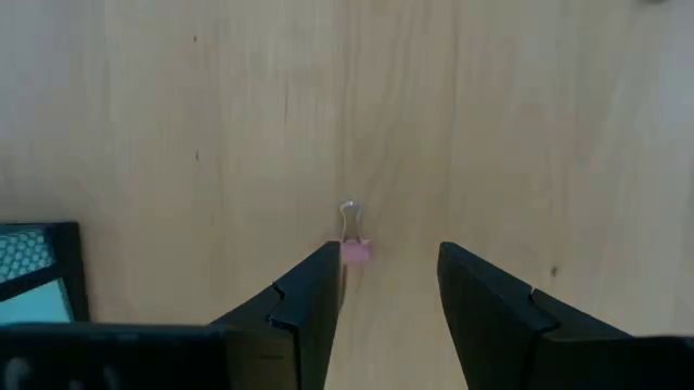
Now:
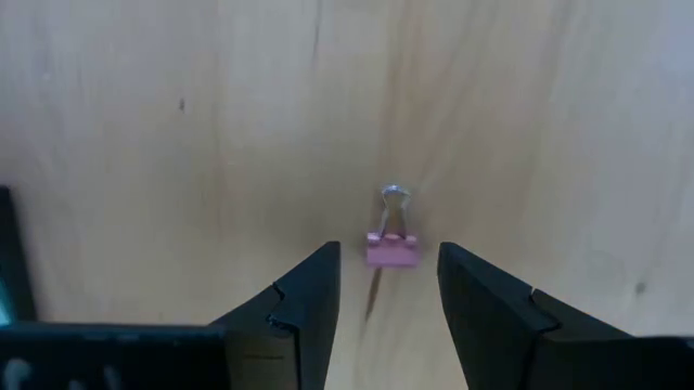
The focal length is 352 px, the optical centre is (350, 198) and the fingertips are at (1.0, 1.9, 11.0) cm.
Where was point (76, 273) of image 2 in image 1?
[119, 278]
